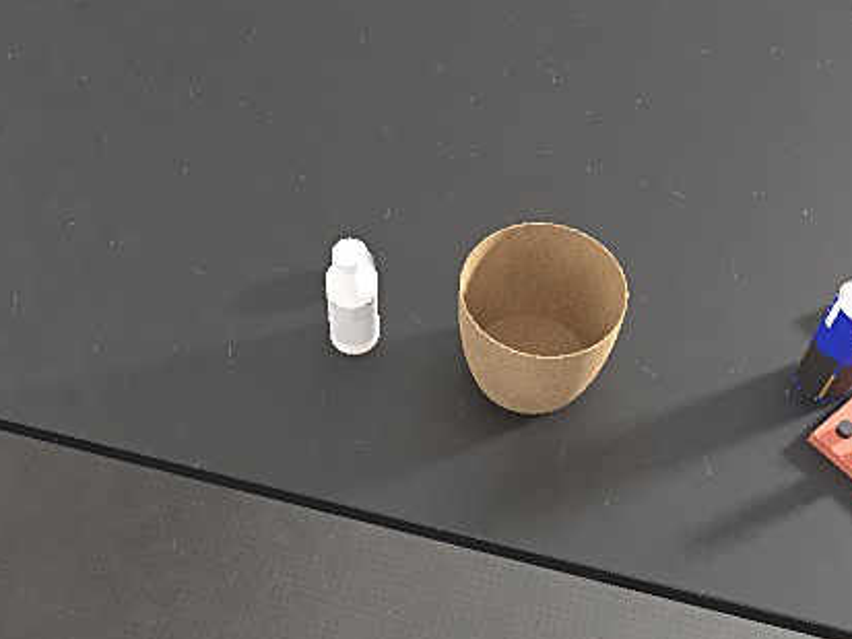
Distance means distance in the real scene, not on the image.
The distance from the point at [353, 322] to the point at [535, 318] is 0.189 m.
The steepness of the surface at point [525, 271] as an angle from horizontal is 83°.
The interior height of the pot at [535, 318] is 0.121 m.
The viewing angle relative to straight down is 35°.
